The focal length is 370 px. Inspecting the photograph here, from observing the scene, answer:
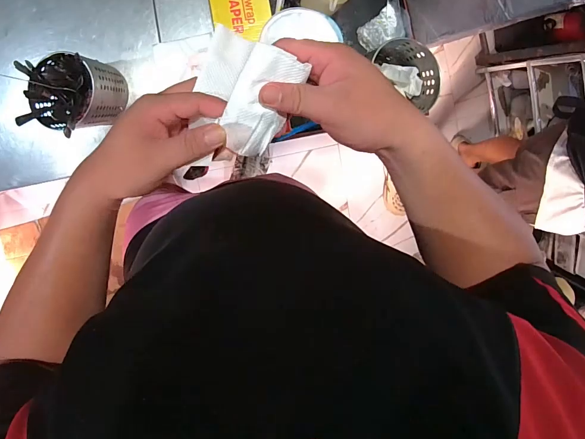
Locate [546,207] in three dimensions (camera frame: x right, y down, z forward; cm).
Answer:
(65.3, -1.3, 77.4)

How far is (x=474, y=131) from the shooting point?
148.5 centimetres

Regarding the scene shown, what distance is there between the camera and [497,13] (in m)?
0.357

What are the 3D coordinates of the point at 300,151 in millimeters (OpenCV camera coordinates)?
(33, -268, 1441)

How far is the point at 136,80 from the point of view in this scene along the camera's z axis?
0.589 m

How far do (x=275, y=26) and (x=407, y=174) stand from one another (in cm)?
30.9

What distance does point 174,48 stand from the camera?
0.488 m

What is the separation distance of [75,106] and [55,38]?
0.202m

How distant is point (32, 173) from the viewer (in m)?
0.591

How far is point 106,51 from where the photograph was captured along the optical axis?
21.71 inches

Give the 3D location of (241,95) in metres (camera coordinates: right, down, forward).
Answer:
(-0.041, -0.103, 0.290)

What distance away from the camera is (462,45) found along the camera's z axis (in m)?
1.324

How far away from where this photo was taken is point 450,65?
135.2 cm

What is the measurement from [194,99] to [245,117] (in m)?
0.056

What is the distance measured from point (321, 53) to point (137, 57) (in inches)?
17.50

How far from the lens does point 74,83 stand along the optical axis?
1.470 feet

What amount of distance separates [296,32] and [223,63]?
21.7 cm
